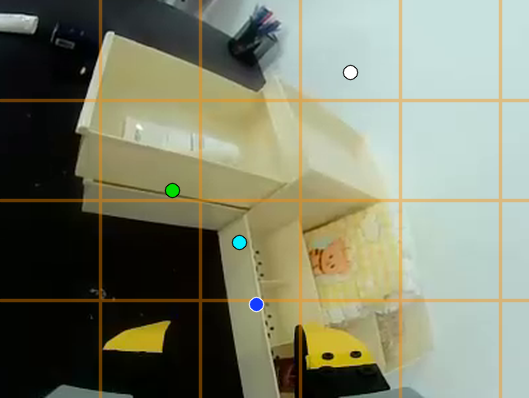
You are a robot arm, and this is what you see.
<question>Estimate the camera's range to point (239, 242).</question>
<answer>29.9 cm</answer>
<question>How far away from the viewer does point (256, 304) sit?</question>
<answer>26.1 cm</answer>
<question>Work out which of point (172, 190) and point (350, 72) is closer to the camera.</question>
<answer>point (172, 190)</answer>
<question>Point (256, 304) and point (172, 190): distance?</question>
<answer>13.5 cm</answer>
